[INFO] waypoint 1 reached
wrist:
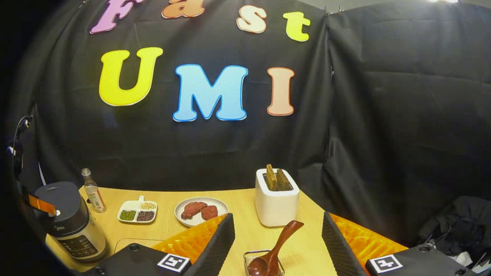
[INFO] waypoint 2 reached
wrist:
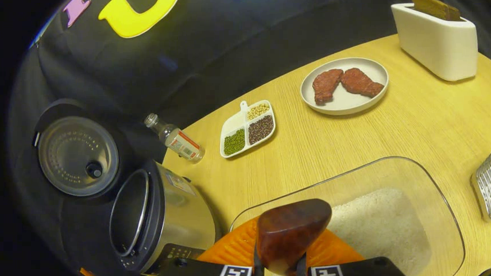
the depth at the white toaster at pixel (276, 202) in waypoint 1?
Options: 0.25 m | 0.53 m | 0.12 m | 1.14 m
0.53 m
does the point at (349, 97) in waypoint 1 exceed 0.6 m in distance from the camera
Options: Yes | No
Yes
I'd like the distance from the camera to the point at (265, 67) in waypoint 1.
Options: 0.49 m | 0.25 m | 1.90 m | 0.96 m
0.96 m
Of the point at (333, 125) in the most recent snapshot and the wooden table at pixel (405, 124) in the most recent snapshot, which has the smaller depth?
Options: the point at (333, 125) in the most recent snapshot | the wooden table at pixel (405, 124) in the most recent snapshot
the wooden table at pixel (405, 124) in the most recent snapshot
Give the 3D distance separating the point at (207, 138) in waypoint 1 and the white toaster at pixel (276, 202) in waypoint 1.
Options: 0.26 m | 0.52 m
0.52 m
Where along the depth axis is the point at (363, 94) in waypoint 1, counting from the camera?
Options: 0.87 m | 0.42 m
0.87 m
